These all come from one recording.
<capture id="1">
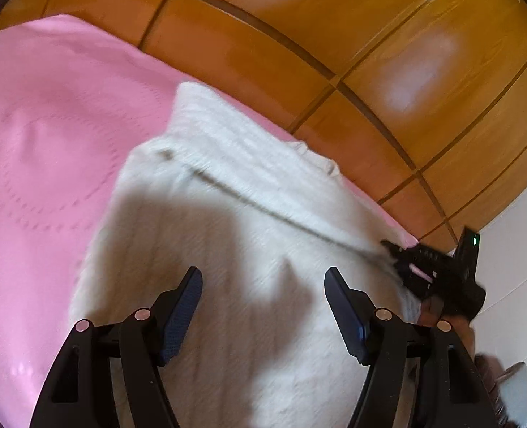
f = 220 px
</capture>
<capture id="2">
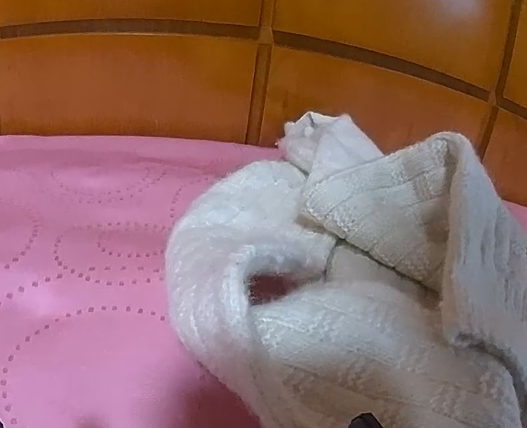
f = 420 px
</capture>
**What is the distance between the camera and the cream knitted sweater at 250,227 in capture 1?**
approx. 17.5 cm

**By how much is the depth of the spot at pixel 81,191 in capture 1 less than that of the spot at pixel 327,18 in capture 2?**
43.7 cm

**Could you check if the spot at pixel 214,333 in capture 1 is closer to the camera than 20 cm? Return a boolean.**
true

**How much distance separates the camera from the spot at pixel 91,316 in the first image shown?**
approx. 7.8 cm

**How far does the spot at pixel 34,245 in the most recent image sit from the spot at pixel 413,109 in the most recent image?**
approx. 57.7 cm

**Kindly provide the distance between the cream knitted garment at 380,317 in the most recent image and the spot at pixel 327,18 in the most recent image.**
approx. 49.3 cm

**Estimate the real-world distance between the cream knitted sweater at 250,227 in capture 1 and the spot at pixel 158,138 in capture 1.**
approx. 10.0 cm

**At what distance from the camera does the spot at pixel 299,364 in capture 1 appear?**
approx. 12.3 cm

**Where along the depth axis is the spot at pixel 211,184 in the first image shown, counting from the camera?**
approx. 17.4 cm

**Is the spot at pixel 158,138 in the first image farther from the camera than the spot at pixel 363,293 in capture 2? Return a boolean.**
false

